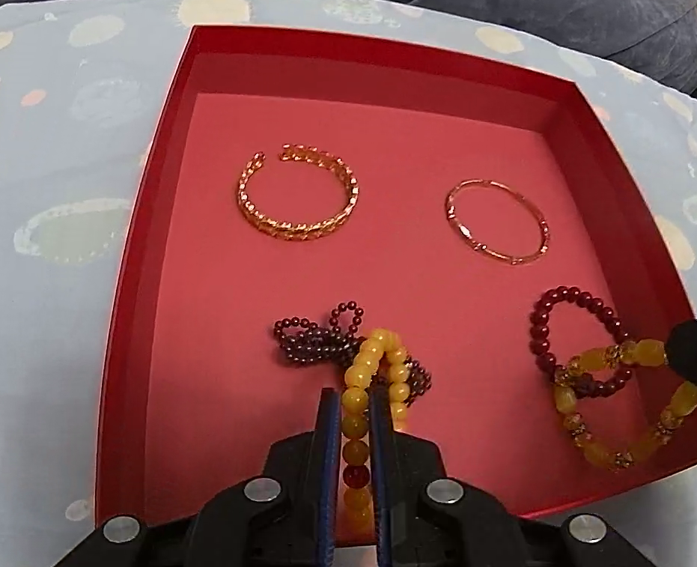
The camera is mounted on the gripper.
The spot at (645, 553) has a depth from the camera of 16.0cm.
From the lens, the gold cuff located at (299, 203) is about 22.2cm away.
Between the spot at (224, 311) and the red tray located at (144, 214), the nearer to the camera turns out to be the red tray located at (144, 214).
Checking the spot at (265, 5) against the spot at (519, 346), the farther from the camera turns out to be the spot at (265, 5).
